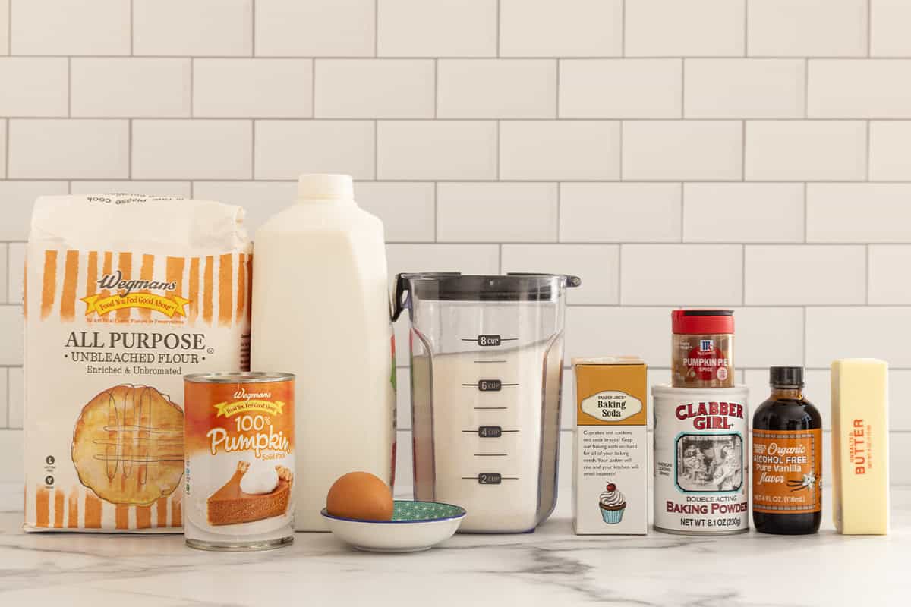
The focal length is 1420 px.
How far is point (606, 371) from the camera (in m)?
0.968
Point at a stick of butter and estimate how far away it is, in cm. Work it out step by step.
Position in the image: (861, 446)
Edges: (857, 359), (862, 533)
Span in pixels = √((862 - 857)² + (533 - 359)²) = 174 px
Actual span ≈ 11.9 cm
Distance from the camera = focal length · actual span / span in pixels = 1420 · 11.9 / 174 = 97.1 cm
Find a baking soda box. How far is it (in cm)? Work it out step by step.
Position in the image: (610, 446)
Edges: (610, 359), (610, 533)
Span in pixels = 533 - 359 = 174 px
Actual span ≈ 12.0 cm
Distance from the camera = focal length · actual span / span in pixels = 1420 · 12.0 / 174 = 97.9 cm
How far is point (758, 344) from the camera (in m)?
1.179
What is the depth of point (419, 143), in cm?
118.1
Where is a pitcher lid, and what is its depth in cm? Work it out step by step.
Position in the image: (480, 287)
Edges: (396, 288), (580, 283)
Span in pixels = √((580 - 396)² + (288 - 283)²) = 184 px
Actual span ≈ 12.8 cm
Distance from the camera = focal length · actual span / span in pixels = 1420 · 12.8 / 184 = 98.8 cm
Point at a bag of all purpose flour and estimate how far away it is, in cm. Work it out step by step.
Position in the image: (123, 350)
Edges: (82, 530), (159, 197)
Span in pixels = √((159 - 82)² + (530 - 197)²) = 342 px
Actual span ≈ 23.6 cm
Distance from the camera = focal length · actual span / span in pixels = 1420 · 23.6 / 342 = 98.0 cm
